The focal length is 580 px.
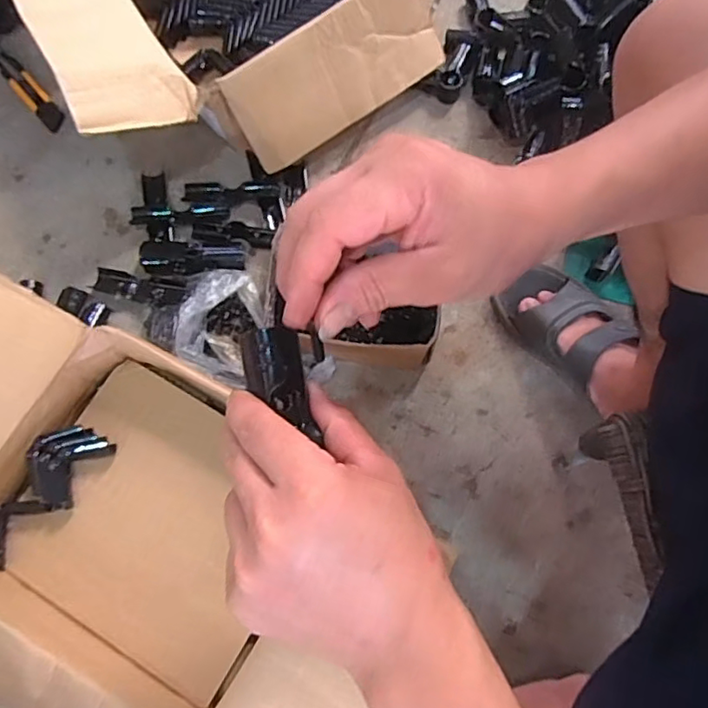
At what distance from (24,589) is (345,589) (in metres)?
0.55

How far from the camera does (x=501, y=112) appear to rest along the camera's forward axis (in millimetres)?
787

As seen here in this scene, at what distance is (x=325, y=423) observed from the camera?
0.30m

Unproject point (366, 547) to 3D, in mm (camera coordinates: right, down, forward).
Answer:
(5, 81, 247)

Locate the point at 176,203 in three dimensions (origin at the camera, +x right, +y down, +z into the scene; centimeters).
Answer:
(-24.4, -20.7, 79.8)

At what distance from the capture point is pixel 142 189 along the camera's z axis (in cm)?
80.8

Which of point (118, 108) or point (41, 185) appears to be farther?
point (41, 185)

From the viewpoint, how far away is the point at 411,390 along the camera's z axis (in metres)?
0.73

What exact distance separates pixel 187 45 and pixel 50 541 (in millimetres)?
672

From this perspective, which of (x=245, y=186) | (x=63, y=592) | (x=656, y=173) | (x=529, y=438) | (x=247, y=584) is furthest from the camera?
(x=245, y=186)

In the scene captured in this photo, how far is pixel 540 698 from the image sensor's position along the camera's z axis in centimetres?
58.4

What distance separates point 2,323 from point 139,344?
0.13 metres

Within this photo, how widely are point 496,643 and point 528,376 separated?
0.31 metres

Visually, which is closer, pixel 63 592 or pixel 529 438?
pixel 63 592

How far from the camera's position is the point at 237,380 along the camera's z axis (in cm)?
70.5

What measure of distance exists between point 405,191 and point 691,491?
0.34 metres

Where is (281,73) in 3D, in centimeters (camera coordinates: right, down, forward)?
(-9.1, -35.3, 72.7)

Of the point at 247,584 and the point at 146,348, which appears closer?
the point at 247,584

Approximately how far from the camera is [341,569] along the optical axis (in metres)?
0.24

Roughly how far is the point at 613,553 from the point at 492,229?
1.899ft

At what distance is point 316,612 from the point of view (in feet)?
0.82

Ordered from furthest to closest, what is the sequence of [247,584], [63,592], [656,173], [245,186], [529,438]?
[245,186]
[529,438]
[63,592]
[656,173]
[247,584]

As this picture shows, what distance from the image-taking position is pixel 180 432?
0.68 metres
